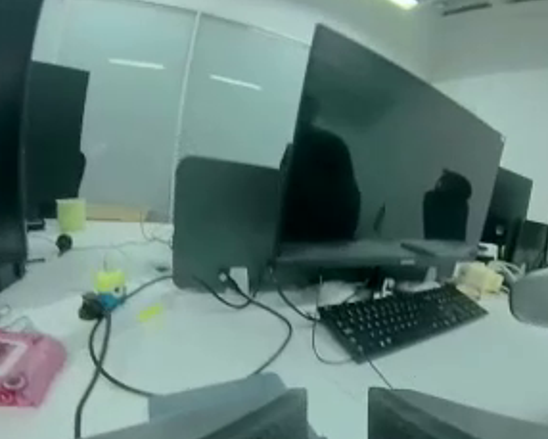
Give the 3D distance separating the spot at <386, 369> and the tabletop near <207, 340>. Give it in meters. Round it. 0.3 meters
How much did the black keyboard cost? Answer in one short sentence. I can't tell the keyboard's price from the photo.
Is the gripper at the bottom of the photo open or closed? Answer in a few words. It looks open.
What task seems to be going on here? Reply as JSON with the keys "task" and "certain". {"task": "unclear; the gripper is over a cluttered desk and isn't visibly holding anything", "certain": false}
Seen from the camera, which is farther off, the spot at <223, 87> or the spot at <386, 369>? The spot at <223, 87>
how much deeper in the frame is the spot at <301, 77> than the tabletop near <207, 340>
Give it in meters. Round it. 2.8 meters
